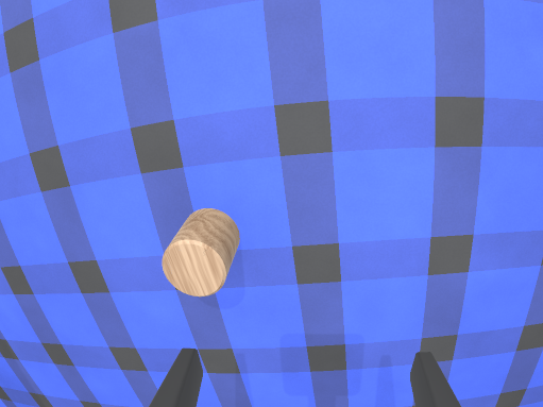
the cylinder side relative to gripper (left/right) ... left
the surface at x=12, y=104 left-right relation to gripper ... left
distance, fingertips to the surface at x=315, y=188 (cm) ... 6.7
